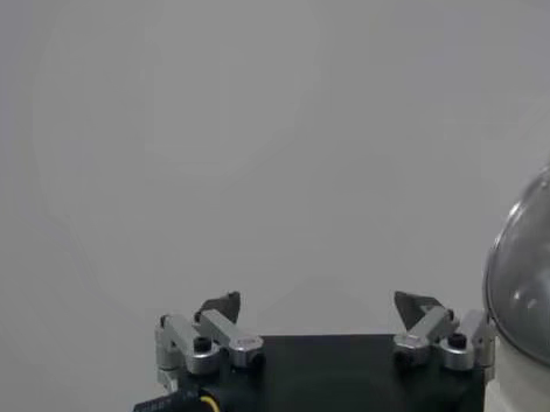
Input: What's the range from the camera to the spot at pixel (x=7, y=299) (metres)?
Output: I'd estimate 0.653 m.
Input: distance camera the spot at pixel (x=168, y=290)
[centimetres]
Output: Its depth is about 62.4 cm.
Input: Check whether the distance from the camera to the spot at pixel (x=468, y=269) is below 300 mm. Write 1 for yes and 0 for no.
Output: 0
